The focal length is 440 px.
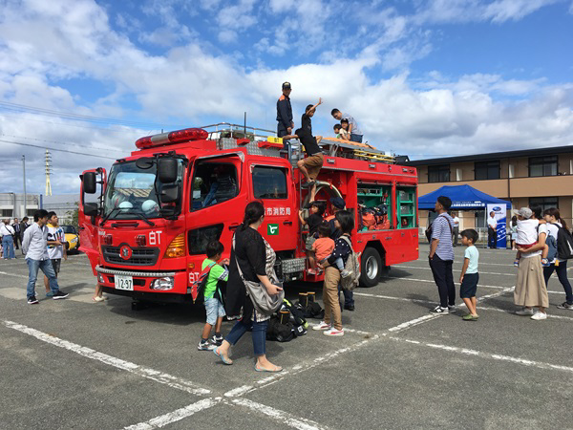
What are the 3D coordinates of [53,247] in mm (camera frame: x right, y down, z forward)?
(-4896, 674, 9211)

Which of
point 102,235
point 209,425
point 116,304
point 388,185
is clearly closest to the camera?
point 209,425

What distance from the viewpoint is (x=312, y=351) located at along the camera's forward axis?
529 centimetres

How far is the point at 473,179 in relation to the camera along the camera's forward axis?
3159 centimetres

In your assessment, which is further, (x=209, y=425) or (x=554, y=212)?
(x=554, y=212)

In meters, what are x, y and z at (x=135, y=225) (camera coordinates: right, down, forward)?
(-2.20, 0.15, 6.36)

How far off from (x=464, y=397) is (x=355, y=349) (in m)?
1.60

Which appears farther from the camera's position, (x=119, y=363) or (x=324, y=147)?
(x=324, y=147)

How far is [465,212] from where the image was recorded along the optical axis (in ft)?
98.1

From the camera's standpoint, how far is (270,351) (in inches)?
209

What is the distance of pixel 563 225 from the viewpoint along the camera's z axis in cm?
770

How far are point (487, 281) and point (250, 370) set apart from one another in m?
7.84

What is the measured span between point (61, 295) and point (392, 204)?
7477mm

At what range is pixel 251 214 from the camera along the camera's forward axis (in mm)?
4438

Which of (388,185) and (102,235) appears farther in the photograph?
(388,185)

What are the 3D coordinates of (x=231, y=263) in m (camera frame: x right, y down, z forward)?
(-0.58, 0.51, 4.59)

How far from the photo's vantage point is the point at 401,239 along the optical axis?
10.4m

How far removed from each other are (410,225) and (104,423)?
8739 millimetres

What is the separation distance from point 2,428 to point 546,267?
7.66 metres

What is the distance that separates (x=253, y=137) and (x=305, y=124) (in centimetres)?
98

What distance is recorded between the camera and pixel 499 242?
21234 millimetres

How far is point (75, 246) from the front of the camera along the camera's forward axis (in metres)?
19.4

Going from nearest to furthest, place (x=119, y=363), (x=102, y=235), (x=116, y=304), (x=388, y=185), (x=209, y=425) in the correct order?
(x=209, y=425) → (x=119, y=363) → (x=102, y=235) → (x=116, y=304) → (x=388, y=185)
